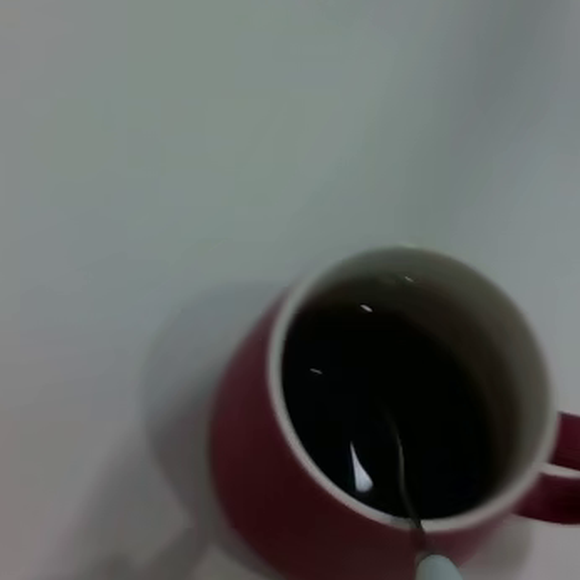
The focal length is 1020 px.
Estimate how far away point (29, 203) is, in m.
0.373
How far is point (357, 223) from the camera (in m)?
0.388
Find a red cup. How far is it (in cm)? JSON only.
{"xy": [314, 532], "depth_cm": 26.6}
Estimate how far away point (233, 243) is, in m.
0.376
